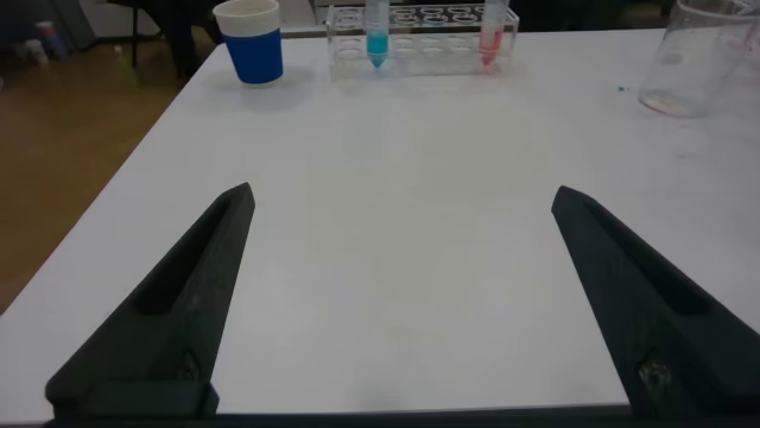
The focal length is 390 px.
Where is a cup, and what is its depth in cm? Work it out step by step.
Position in the image: (246, 45)
Edge pixels: (225, 43), (280, 40)
Size in the image = sqrt((280 - 225)**2 + (43 - 40)**2) = 55 px
Actual size ~ 6.5 cm
Depth = focal length * actual size / size in the image = 390 * 6.5 / 55 = 46.1 cm
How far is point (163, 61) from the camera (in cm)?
246.0
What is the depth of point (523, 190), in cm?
34.1
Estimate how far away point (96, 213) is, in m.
0.330
